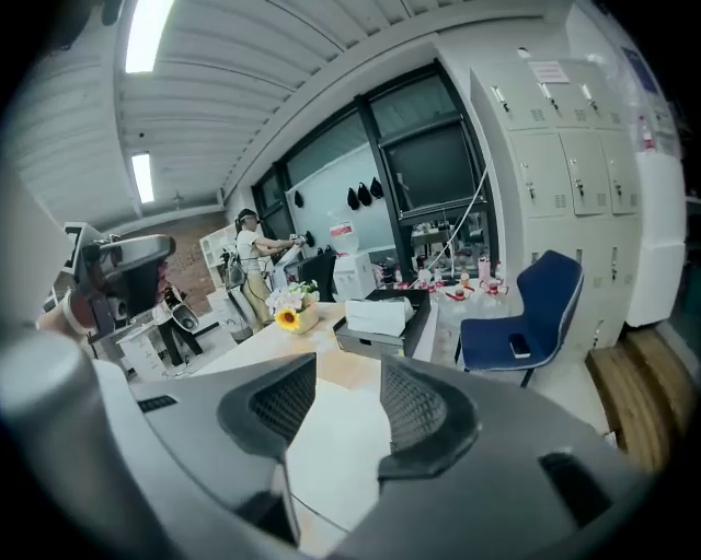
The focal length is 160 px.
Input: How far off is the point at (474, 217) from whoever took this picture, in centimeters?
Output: 139.8 centimeters.
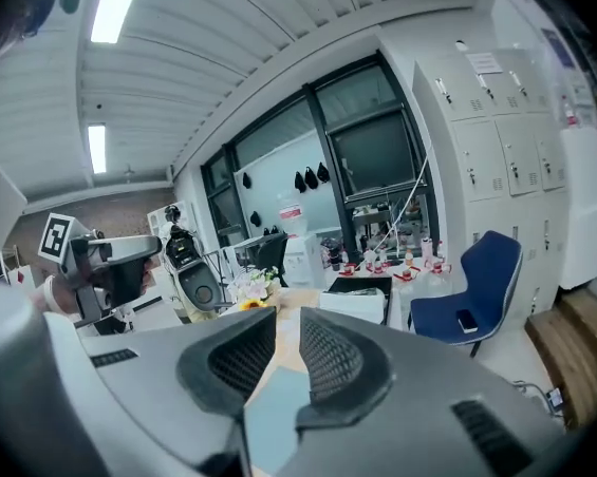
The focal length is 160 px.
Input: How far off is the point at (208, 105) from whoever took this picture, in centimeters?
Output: 164.2 centimeters.
